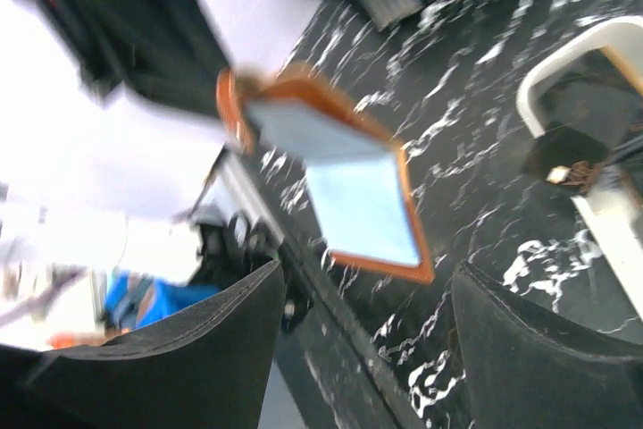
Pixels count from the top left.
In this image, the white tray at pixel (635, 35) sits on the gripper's right.
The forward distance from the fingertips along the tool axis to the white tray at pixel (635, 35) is 20.7 cm.
